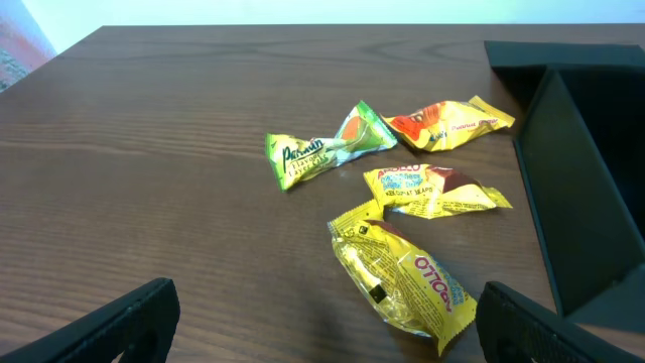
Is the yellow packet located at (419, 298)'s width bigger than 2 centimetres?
yes
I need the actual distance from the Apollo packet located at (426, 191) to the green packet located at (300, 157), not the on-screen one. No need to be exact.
approximately 11 centimetres
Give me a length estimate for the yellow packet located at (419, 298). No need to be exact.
approximately 10 centimetres
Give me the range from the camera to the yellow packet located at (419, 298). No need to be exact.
approximately 20 centimetres
